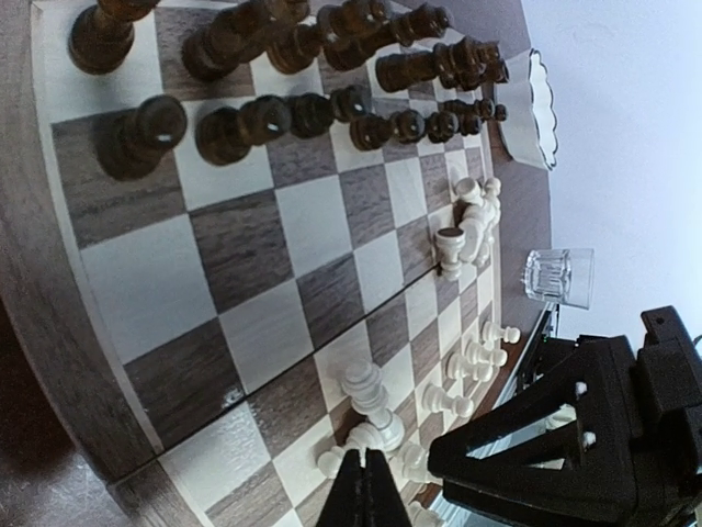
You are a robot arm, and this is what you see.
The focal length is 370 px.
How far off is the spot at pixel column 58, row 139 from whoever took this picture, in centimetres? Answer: Somewhere near 6 centimetres.
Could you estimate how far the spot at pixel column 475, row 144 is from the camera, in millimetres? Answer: It's 236 millimetres away.
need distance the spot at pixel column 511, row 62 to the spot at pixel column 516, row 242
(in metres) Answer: Approximately 0.21 metres.
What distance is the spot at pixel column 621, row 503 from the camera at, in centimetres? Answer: 7 centimetres from the camera.
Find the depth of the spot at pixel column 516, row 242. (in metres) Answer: It's roughly 0.41 metres from the lens.
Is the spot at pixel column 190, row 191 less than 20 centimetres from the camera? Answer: Yes.
